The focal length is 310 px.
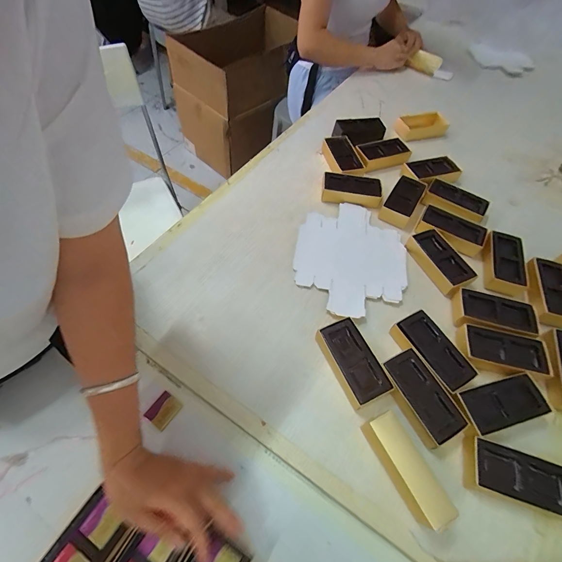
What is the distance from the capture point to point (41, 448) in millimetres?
373

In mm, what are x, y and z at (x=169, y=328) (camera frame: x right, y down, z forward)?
(-165, 70, 465)

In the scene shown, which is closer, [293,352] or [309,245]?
[293,352]

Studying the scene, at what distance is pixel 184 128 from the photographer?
5.595 ft

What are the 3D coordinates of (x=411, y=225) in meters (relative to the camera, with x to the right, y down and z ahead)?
(0.246, -0.104, 0.592)

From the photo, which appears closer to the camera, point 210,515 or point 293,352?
point 210,515

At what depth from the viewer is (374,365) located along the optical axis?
424mm

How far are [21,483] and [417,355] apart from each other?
0.503m

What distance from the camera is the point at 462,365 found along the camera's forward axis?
0.427m

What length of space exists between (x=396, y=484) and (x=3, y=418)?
0.485 meters

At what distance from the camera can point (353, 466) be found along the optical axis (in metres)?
0.383

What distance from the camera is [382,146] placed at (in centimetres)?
69.5

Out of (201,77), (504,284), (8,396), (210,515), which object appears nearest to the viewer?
(210,515)

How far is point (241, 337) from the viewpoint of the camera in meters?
0.469

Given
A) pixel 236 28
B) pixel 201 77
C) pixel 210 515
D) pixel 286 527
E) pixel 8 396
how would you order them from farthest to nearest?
pixel 236 28, pixel 201 77, pixel 8 396, pixel 286 527, pixel 210 515

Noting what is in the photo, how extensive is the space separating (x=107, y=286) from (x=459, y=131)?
855mm

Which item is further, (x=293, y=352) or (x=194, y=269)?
(x=194, y=269)

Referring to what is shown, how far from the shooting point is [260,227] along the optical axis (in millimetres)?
591

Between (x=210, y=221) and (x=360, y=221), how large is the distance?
28.8cm

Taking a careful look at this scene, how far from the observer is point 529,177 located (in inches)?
28.76

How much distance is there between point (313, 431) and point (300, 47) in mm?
989

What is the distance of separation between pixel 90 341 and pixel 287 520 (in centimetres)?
29.0

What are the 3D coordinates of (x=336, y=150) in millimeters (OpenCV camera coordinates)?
(117, -275, 659)
